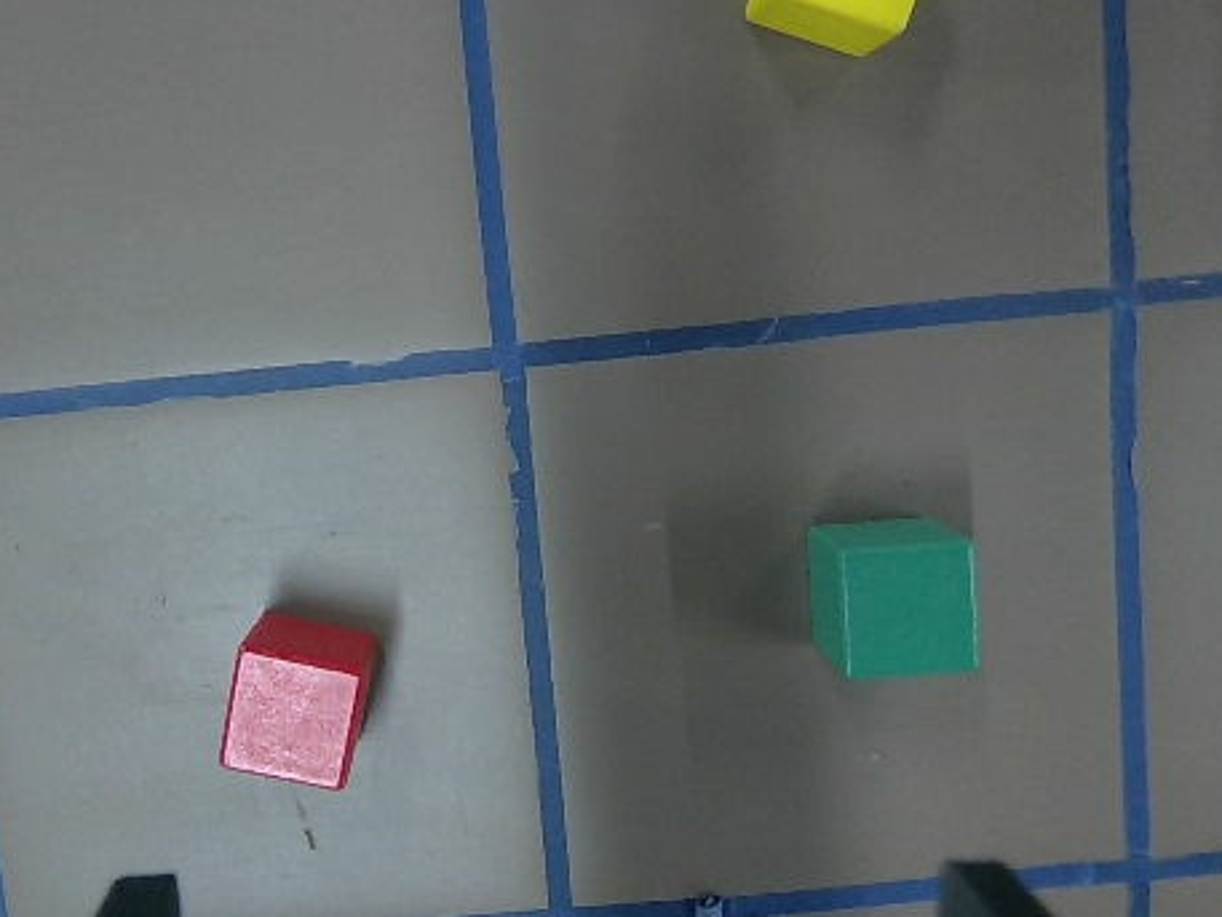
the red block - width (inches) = 1.9
